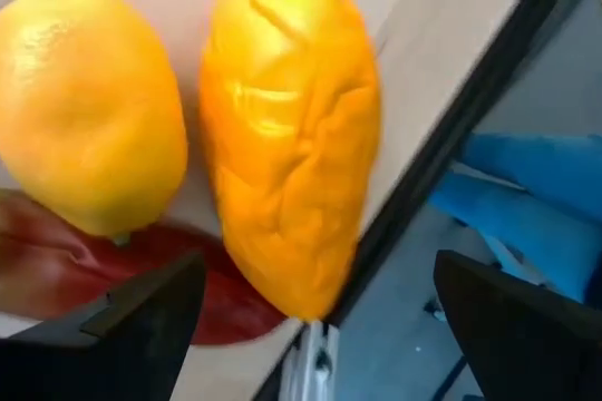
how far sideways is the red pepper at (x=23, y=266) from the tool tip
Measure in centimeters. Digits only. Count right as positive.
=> -8.7
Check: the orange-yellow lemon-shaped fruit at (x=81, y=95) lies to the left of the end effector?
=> yes
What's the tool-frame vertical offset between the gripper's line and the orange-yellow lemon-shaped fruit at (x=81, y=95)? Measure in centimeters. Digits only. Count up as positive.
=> 5.1
